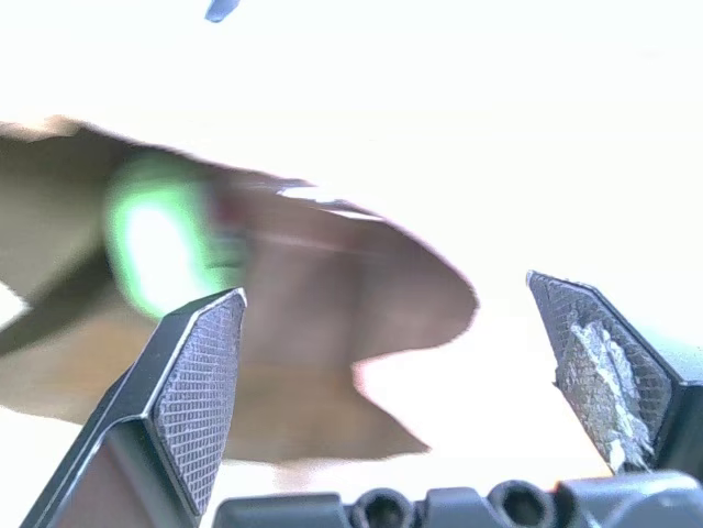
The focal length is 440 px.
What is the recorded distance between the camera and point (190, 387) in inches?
2.83

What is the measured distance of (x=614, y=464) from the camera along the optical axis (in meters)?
0.07

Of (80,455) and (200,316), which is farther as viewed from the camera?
(200,316)

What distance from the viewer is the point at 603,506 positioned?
2.17 inches

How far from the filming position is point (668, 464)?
0.211ft

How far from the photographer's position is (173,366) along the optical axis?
0.07 metres

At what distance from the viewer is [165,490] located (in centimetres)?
6.5

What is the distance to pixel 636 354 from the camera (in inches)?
2.70

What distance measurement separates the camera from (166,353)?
71mm

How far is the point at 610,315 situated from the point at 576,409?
0.02m

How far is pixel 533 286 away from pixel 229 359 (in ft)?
0.25

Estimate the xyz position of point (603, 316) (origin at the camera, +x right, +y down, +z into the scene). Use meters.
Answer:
(0.046, 0.009, 0.077)

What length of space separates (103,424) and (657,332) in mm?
87

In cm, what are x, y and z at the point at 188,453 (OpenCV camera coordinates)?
(-2.6, 3.1, 6.9)

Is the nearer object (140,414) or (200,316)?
(140,414)

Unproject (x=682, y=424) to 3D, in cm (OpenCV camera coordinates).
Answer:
(4.9, 2.3, 6.2)

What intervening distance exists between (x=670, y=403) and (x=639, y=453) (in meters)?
0.01

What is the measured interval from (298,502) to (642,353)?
57 millimetres

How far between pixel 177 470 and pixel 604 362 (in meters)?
0.07

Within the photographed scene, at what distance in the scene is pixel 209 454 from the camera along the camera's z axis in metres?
0.08
